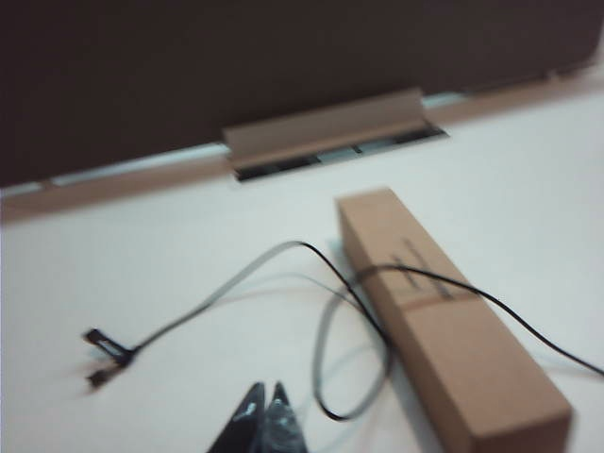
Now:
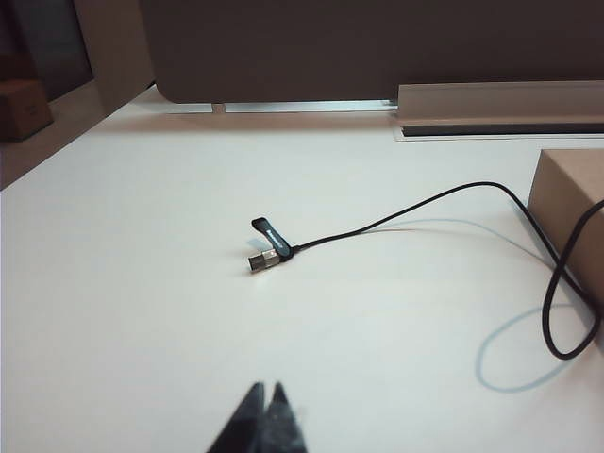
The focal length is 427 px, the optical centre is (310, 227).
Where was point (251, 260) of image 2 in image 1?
[91, 377]
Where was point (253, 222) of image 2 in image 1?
[87, 336]
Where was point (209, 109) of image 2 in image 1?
[41, 186]
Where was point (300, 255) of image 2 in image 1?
[140, 354]
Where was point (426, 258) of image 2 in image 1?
[257, 325]
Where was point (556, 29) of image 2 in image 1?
[350, 59]
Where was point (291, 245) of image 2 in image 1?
[129, 349]
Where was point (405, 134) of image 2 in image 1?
[239, 178]
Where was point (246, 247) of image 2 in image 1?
[87, 359]
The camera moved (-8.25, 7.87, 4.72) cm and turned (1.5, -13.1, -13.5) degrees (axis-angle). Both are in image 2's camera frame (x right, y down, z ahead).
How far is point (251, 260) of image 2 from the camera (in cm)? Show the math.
Same point in image 1: (91, 377)
Lens distortion: small
Without the rotation = (91, 377) rotated by (-1.5, 13.1, 13.5) degrees = (174, 335)
Parallax in x = 174 - 251 = -77 px
Pixels from centre = 174 - 310 = -136 px
Depth = (focal length × move right - pixels from centre × move ahead) / parallax = (427 × (-8.25) - (-136) × 4.72) / (-77) = (-3522.75 - (-641.92)) / (-77) = -2880.83 / (-77) = 37.4 cm
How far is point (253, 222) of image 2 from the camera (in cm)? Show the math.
Same point in image 1: (87, 336)
Lens distortion: small
Without the rotation = (87, 336) rotated by (-1.5, 13.1, 13.5) degrees = (180, 298)
Parallax in y = 298 - 222 = 76 px
Pixels from centre = 298 - 227 = 71 px
Depth = (focal length × move down - pixels from centre × move ahead) / parallax = (427 × 7.87 - 71 × 4.72) / 76 = (3360.49 - 335.12) / 76 = 3025.37 / 76 = 39.8 cm
